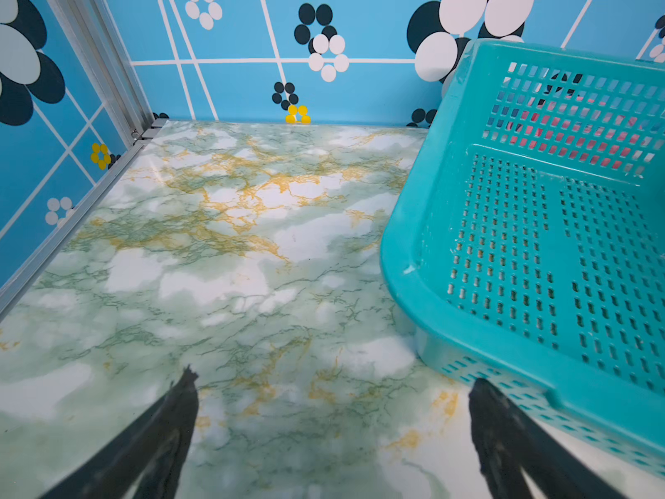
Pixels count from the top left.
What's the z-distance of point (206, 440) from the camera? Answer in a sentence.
Along the camera's viewing axis, point (206, 440) is 162 mm out.
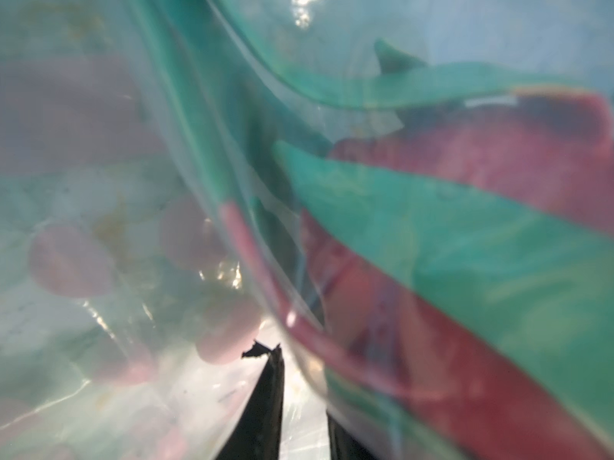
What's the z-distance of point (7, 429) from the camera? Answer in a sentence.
Along the camera's viewing axis, point (7, 429) is 90 mm out.
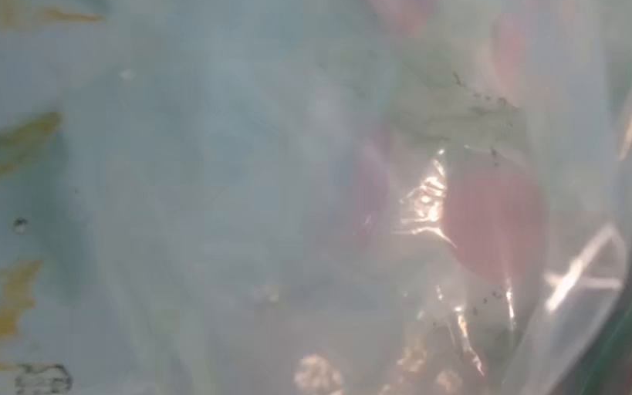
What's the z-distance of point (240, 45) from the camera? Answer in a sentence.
Along the camera's viewing axis, point (240, 45) is 112 mm out.
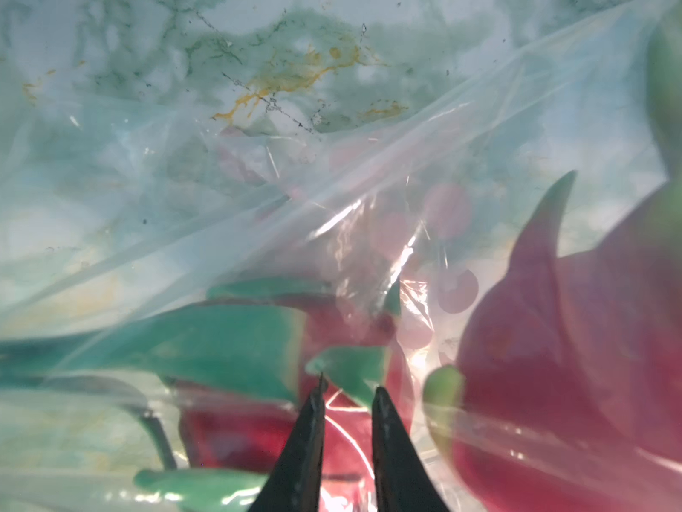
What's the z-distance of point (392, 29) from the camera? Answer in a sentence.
Along the camera's viewing axis, point (392, 29) is 134 mm out.
